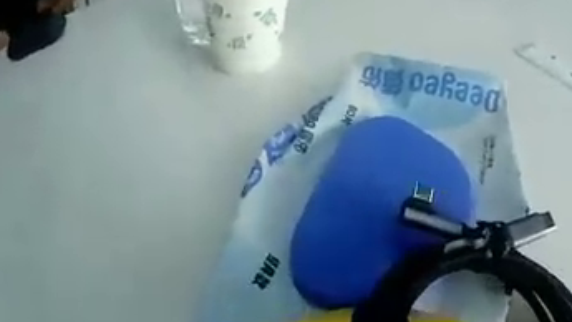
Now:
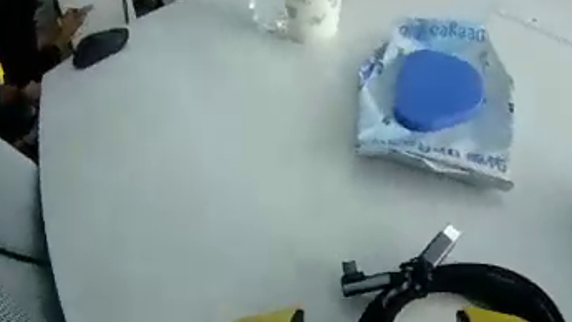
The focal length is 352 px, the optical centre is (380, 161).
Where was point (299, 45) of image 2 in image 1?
[220, 75]
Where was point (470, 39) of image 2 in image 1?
[474, 104]
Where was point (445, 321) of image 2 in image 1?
out of view
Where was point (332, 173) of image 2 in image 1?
out of view
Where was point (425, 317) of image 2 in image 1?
out of view
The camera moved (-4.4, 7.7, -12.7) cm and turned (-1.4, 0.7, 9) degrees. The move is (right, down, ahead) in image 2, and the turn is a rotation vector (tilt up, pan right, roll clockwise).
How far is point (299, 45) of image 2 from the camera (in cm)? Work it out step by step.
Match in image 1: (220, 75)
Lens distortion: too large to triangulate
Depth ≈ 36.1 cm
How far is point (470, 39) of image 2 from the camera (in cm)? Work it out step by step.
Match in image 1: (474, 104)
Lens distortion: too large to triangulate
Depth ≈ 33.6 cm
